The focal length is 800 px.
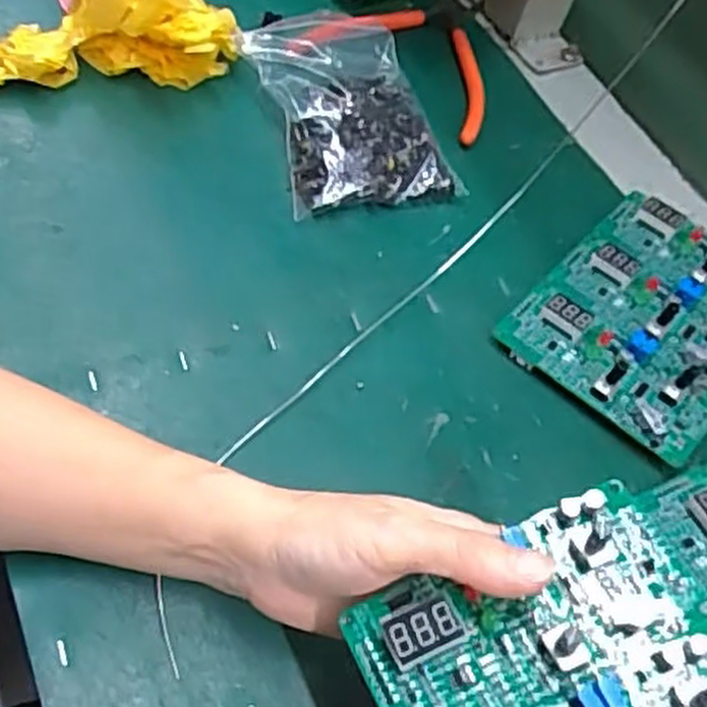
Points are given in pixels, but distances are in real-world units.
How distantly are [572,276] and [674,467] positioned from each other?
11.4cm

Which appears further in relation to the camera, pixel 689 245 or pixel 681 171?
pixel 681 171

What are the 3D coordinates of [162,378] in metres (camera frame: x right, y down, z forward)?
(-0.095, 0.012, 0.379)

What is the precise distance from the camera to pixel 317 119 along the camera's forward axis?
1.521 ft

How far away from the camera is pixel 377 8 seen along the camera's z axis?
55.8 centimetres

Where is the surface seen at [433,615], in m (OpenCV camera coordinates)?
(0.024, 0.083, 0.259)

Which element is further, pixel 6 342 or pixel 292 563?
pixel 6 342

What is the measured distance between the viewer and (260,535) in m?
0.276

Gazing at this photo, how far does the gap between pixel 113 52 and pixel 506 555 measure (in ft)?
1.276

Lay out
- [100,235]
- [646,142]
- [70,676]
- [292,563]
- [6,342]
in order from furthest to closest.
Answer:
1. [646,142]
2. [100,235]
3. [6,342]
4. [70,676]
5. [292,563]

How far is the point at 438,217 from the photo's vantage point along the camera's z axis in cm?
47.4

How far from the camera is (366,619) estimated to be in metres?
0.269

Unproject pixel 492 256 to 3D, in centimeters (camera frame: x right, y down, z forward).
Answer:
(7.4, -5.4, 45.8)

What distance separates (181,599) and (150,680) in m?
0.034

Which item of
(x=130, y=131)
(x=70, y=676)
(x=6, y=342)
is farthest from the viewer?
(x=130, y=131)

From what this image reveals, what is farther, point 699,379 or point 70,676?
point 699,379

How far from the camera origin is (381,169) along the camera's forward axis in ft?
1.498

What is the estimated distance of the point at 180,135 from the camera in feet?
1.563

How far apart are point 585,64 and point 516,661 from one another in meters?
0.438

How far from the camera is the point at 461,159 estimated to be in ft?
1.651

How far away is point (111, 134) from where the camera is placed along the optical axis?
0.466m

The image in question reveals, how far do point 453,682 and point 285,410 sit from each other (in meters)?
0.163

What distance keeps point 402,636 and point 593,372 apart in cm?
20.7
